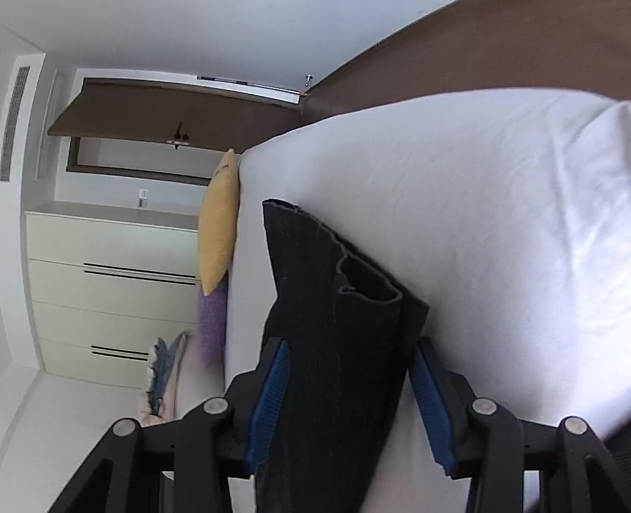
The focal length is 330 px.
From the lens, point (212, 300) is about 125 centimetres away.
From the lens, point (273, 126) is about 287 centimetres away.
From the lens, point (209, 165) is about 326 centimetres away.
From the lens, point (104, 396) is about 238 centimetres away.
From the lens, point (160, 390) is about 128 centimetres away.
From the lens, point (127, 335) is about 261 centimetres away.
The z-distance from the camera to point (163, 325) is 272 centimetres.
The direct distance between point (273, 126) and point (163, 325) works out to 209 centimetres.
